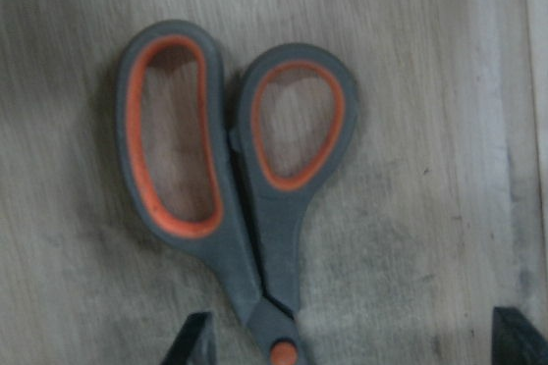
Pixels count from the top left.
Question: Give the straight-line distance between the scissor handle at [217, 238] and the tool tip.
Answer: 2 inches

